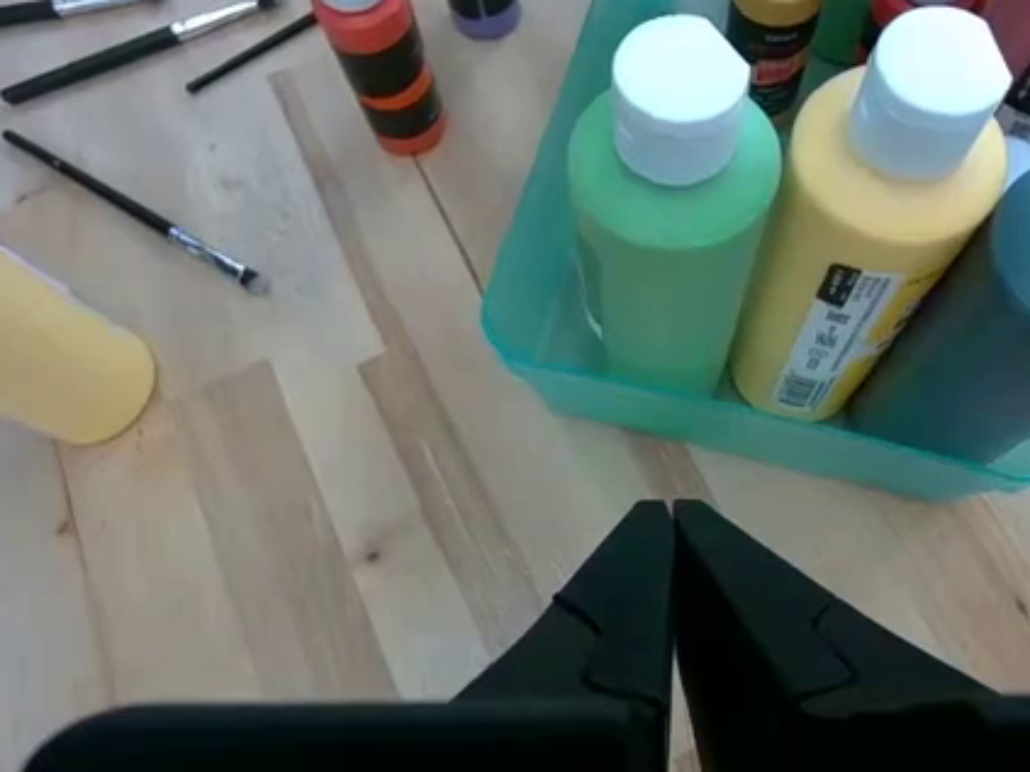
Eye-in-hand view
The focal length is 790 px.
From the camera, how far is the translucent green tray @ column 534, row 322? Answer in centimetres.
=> I'd say 30 centimetres.
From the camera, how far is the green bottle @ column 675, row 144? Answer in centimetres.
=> I'd say 16 centimetres.
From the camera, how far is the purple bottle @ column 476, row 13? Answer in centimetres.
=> I'd say 35 centimetres.
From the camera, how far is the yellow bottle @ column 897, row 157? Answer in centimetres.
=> I'd say 16 centimetres.
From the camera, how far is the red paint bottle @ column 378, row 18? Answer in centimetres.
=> I'd say 27 centimetres.
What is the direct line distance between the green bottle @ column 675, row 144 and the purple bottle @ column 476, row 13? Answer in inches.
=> About 10 inches.
